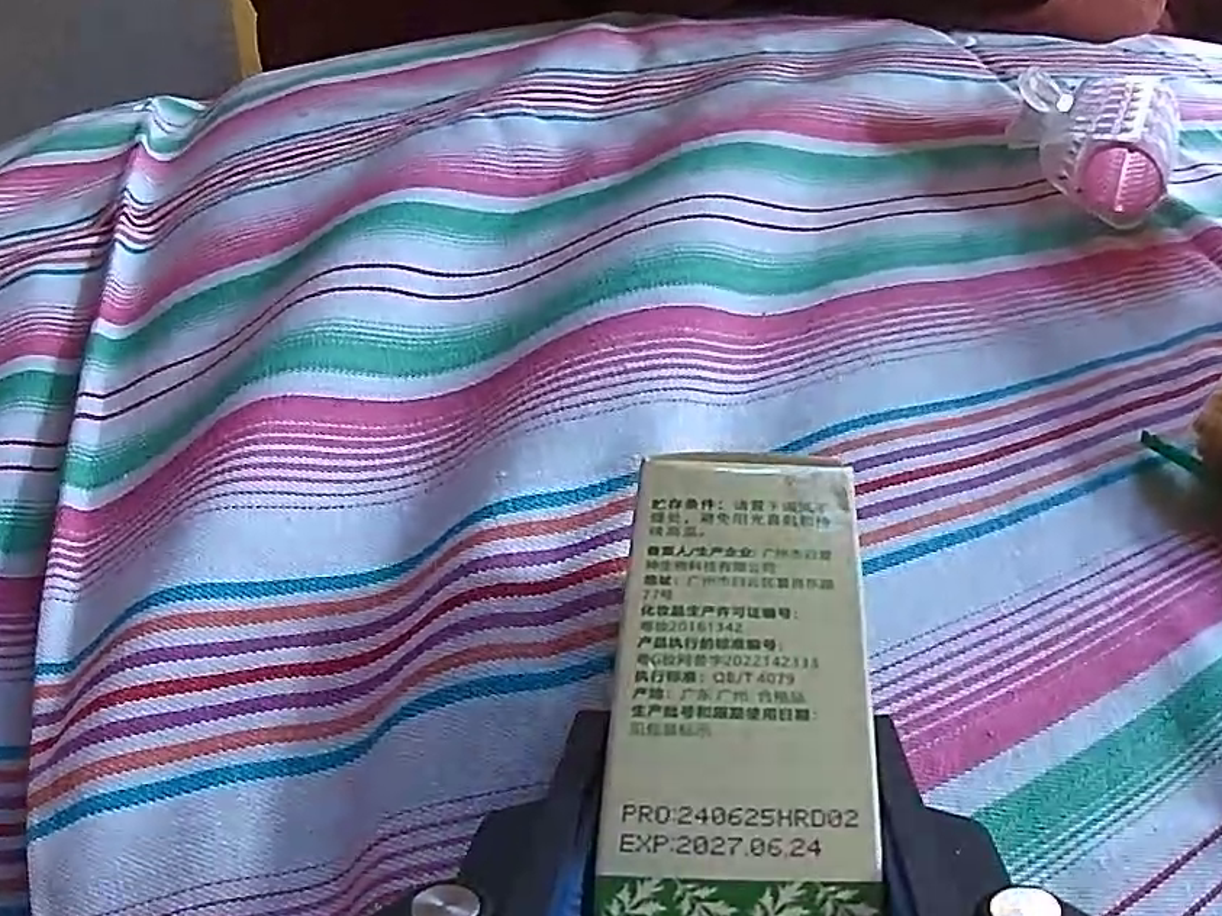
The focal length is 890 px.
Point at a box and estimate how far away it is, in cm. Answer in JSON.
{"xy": [738, 815], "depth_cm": 9.2}
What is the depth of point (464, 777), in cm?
11.5
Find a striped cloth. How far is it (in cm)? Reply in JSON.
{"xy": [335, 357], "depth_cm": 16.4}
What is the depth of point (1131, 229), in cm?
25.0
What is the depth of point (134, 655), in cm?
11.5
